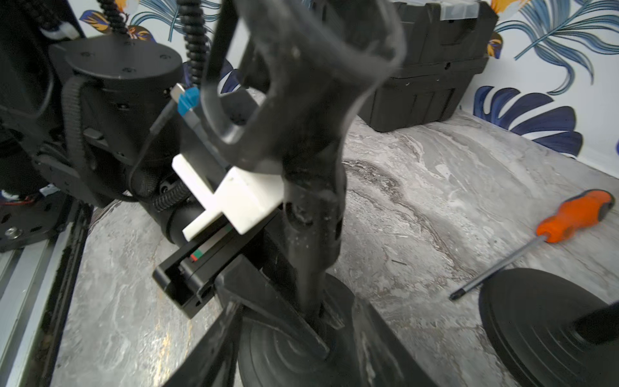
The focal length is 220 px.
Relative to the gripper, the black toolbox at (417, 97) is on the right.
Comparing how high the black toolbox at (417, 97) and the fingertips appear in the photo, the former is higher.
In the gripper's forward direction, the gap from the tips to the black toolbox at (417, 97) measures 36 centimeters.
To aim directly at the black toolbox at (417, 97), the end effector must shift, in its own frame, up.
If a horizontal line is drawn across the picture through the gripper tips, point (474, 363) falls below it.
